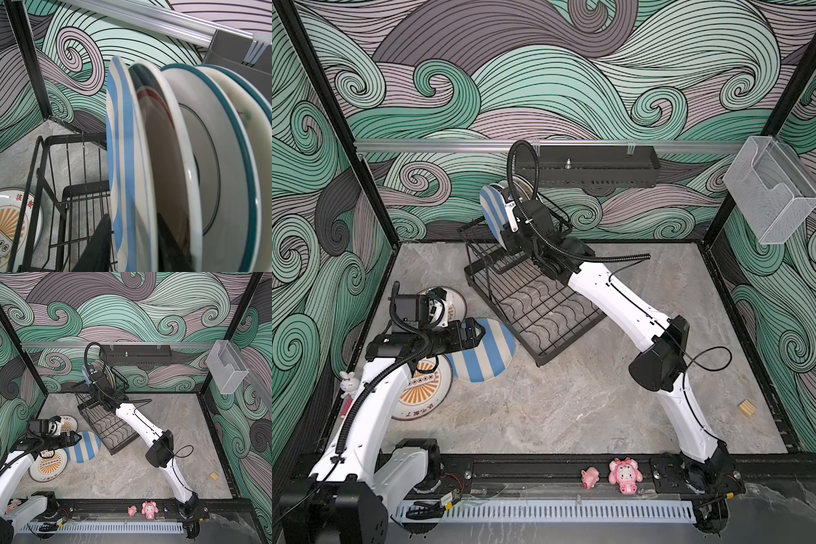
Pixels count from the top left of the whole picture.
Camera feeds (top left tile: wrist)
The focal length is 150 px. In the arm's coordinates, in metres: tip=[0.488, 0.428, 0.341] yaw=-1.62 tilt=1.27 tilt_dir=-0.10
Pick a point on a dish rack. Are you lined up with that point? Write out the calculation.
Dish rack: at (82, 188)
Spot straight below the gripper: (129, 221)
Offset right in the picture ~ -0.078 m
Offset up in the picture ~ 0.150 m
Picture right, in the arm's axes = (cos(yaw), sin(yaw)) = (cos(-1.62), sin(-1.62)) = (-0.049, -0.999)
Picture up, in the arm's axes = (-sin(yaw), cos(yaw)) = (0.999, -0.049)
Move = offset right * picture right + offset up * picture up = -0.078 * (-0.049, -0.999) + 0.150 * (0.999, -0.049) = (0.154, 0.071) m
New position = tip + move = (0.488, 0.428) + (0.154, 0.071) = (0.642, 0.499) m
Distance to move = sqrt(0.154**2 + 0.071**2) = 0.170 m
Lined up (within 0.02 m)? 0.170 >= 0.02, so no
